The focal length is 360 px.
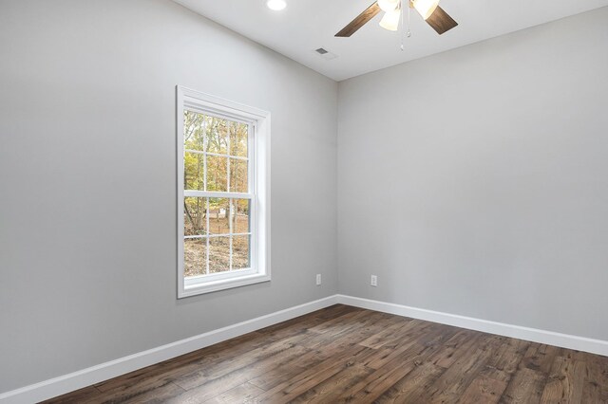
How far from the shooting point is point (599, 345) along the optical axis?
295 centimetres

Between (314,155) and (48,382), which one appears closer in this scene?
(48,382)

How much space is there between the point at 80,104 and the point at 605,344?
14.3 ft

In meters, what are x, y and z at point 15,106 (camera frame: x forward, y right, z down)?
(2.14, -1.71, -0.57)

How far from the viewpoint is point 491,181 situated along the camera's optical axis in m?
3.50

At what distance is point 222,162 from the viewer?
3.45 metres

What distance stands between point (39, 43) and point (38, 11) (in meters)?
0.19

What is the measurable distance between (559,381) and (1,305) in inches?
142

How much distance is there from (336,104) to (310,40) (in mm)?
1241

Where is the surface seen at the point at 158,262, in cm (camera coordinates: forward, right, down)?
(279, -113, 47)

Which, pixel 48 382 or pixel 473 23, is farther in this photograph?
pixel 473 23

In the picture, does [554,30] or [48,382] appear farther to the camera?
[554,30]

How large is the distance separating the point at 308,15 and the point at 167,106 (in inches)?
55.7

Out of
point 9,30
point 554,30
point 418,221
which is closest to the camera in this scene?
point 9,30

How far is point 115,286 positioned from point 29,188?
2.74ft

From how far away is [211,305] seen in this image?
315 cm

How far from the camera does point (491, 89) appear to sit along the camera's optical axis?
11.5 feet

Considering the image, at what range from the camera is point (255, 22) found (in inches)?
127

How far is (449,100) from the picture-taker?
3.78 meters

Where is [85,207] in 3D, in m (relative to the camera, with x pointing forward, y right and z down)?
(2.40, -1.45, 0.03)

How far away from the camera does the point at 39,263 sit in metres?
2.21

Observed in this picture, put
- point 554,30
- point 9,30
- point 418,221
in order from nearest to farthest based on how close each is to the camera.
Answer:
point 9,30
point 554,30
point 418,221

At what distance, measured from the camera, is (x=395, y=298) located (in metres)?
4.12
